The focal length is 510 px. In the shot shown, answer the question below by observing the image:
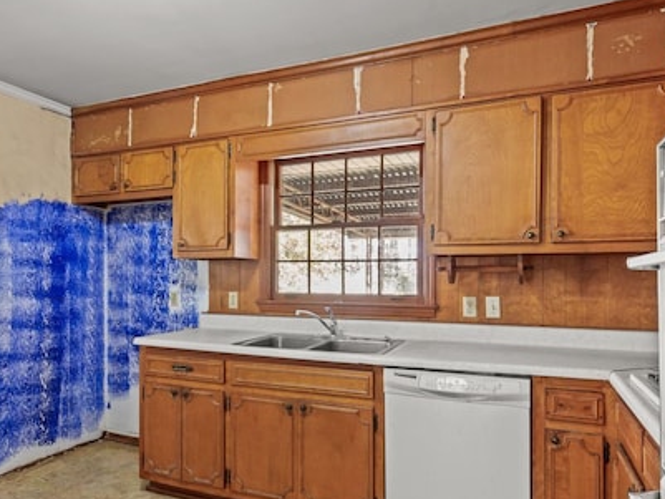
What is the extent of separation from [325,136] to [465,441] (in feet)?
5.94

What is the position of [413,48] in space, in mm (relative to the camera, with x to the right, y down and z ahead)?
(429, -1069, 2841)

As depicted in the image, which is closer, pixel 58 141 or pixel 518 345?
pixel 518 345

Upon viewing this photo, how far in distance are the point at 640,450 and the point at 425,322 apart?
147 centimetres

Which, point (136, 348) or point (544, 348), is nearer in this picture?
point (544, 348)

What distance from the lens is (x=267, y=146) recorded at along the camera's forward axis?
316 centimetres

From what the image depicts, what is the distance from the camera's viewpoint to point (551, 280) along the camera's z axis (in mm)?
2757

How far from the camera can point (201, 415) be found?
2854 millimetres

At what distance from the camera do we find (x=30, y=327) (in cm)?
341

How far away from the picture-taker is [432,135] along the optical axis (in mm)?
2791

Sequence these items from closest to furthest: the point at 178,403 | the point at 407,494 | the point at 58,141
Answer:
1. the point at 407,494
2. the point at 178,403
3. the point at 58,141

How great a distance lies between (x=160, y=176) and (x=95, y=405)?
1906mm

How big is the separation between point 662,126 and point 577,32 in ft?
1.97

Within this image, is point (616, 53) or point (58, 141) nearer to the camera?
point (616, 53)

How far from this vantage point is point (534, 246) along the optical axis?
101 inches

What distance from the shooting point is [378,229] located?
322 centimetres

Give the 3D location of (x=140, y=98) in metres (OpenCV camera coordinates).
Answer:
(-1.35, -1.05, 3.57)

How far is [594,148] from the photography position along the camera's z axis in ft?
8.15

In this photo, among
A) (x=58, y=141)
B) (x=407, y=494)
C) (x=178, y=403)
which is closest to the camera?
(x=407, y=494)

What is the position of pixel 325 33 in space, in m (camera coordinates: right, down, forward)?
(-0.04, -1.11, 2.72)

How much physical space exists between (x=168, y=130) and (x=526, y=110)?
2239mm

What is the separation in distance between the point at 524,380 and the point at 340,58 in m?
1.98

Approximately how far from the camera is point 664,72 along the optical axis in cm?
240
